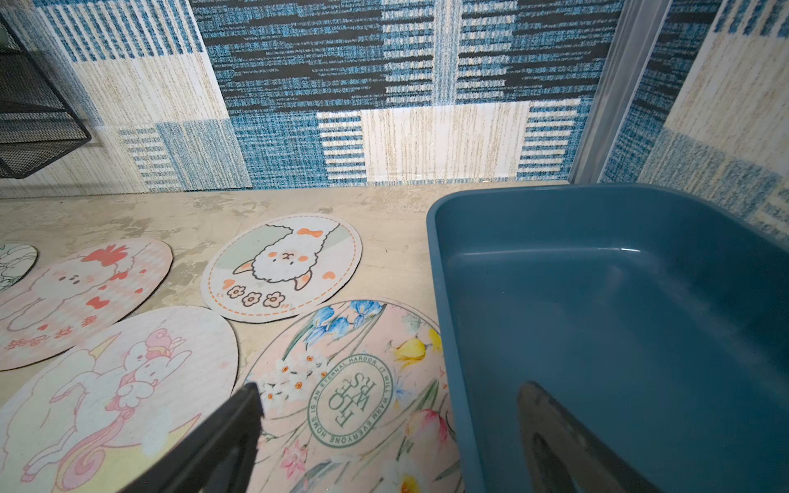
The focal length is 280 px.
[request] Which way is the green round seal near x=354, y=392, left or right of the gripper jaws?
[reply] Left.
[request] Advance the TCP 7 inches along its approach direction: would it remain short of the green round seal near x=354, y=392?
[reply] No.
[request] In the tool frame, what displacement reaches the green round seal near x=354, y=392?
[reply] 1.1 inches to the left; 3.9 inches down; 3.1 inches forward.
